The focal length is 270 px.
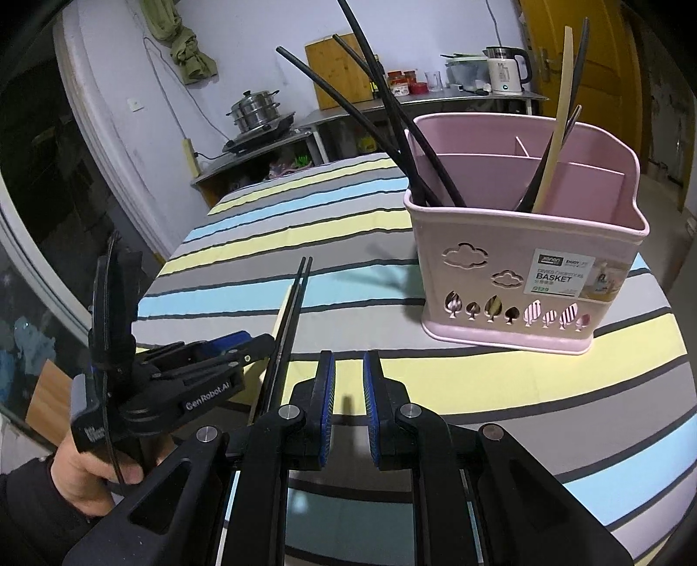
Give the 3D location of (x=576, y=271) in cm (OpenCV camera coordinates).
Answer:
(12.4, -1.1, 10.4)

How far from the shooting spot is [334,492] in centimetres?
13.4

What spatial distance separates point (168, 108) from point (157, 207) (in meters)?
0.588

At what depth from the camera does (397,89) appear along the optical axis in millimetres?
1079

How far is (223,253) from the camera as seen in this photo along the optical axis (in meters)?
0.393

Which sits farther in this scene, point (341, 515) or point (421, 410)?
point (341, 515)

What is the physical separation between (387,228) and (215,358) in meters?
0.230

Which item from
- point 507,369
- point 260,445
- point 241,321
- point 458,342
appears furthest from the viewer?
point 241,321

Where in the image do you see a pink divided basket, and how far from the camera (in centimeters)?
[501, 261], 12.5 centimeters

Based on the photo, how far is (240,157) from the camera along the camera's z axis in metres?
1.121

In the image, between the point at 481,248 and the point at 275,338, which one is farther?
the point at 275,338

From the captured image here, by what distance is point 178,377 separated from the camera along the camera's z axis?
5.15 inches

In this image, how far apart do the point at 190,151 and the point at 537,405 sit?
161.0 cm

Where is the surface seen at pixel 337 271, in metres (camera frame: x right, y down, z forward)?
(-0.009, -0.021, 0.278)

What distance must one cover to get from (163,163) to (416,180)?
1430 millimetres

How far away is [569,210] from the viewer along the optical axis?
118mm

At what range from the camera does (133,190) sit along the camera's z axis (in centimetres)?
91.2

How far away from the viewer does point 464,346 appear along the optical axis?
18.1 cm
